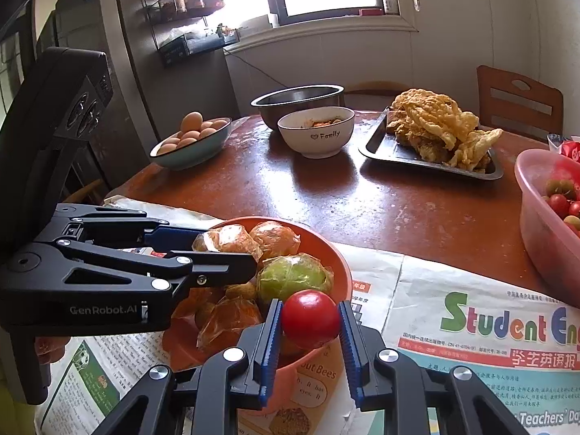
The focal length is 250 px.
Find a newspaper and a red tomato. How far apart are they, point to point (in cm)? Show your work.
Newspaper: at (495, 344), depth ~ 12.7 cm
Red tomato: at (310, 319), depth ~ 10.5 cm
Gap across the image ~ 13.2 cm
Depth gap = 12.7 - 10.5 = 2.2 cm
Distance = sqrt(gap across the image**2 + depth gap**2) = sqrt(13.2**2 + 2.2**2) = 13.4 cm
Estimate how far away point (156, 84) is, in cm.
62.8
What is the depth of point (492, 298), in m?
0.147
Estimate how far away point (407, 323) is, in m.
0.157
